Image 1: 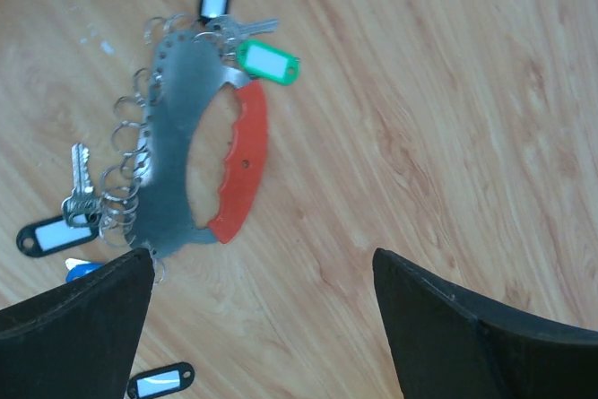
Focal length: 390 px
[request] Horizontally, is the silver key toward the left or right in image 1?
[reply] Left.
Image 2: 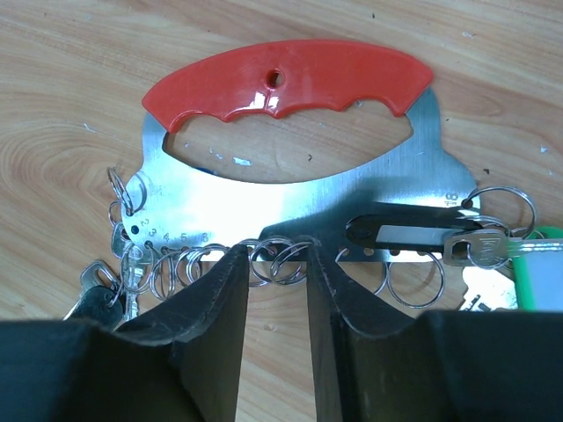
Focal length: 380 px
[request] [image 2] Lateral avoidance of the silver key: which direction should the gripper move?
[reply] Left.
